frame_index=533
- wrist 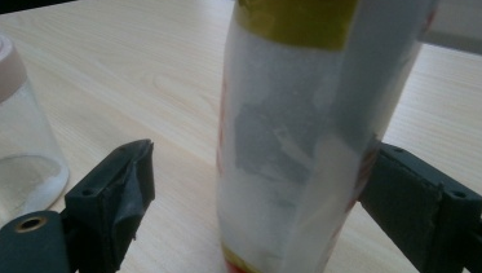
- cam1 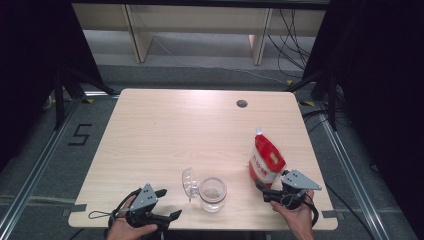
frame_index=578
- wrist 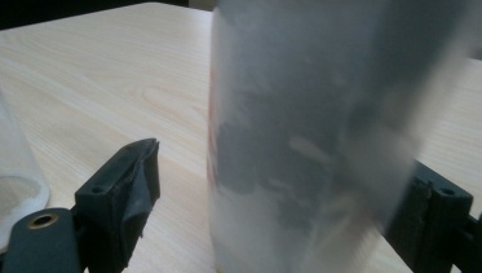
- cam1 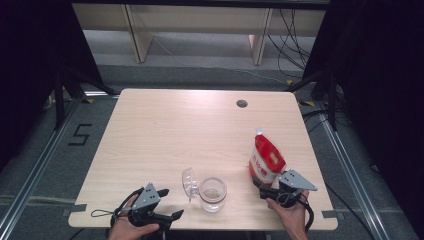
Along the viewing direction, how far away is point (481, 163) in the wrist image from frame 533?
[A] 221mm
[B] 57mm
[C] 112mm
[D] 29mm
A
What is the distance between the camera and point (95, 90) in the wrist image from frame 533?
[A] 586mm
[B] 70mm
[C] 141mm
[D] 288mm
D
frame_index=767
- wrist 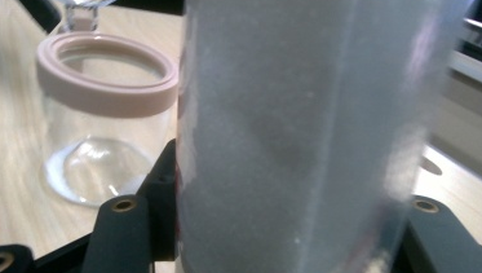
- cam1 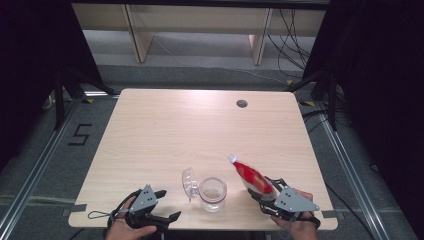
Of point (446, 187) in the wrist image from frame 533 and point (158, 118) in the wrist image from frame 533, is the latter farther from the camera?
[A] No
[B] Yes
B
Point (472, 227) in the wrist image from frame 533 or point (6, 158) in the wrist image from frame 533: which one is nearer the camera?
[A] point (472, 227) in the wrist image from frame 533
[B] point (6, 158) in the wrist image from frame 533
A
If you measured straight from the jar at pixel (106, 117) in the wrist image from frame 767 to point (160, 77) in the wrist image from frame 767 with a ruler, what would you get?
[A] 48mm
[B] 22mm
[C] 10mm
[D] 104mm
A
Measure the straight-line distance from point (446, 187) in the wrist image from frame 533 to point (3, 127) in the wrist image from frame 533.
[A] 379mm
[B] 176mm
B
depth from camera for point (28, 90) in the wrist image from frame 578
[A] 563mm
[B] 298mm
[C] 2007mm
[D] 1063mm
B
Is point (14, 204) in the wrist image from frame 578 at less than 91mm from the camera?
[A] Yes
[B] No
B
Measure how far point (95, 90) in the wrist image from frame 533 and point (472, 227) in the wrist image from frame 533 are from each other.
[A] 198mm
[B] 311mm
B
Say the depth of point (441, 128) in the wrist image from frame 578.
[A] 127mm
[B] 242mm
B
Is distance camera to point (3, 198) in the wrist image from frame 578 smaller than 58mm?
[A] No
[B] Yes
A
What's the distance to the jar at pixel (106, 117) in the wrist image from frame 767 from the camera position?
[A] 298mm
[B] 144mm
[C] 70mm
B
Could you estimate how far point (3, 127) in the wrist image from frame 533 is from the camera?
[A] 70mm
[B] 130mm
B
